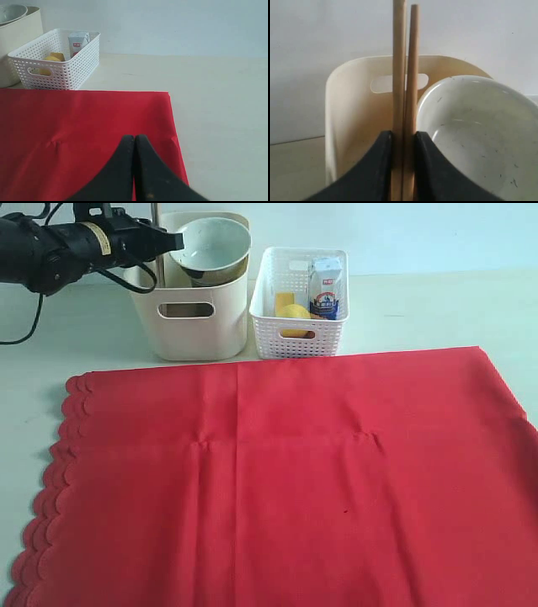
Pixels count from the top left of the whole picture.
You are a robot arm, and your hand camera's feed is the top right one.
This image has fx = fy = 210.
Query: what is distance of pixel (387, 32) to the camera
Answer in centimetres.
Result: 23.4 centimetres
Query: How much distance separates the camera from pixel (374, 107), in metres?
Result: 0.271 metres
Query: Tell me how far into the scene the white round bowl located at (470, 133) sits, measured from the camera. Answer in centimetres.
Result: 20.1 centimetres
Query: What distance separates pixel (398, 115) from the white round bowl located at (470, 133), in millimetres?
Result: 120 millimetres
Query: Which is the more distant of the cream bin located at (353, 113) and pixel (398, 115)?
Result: the cream bin located at (353, 113)
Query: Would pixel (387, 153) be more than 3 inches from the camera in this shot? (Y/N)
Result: Y
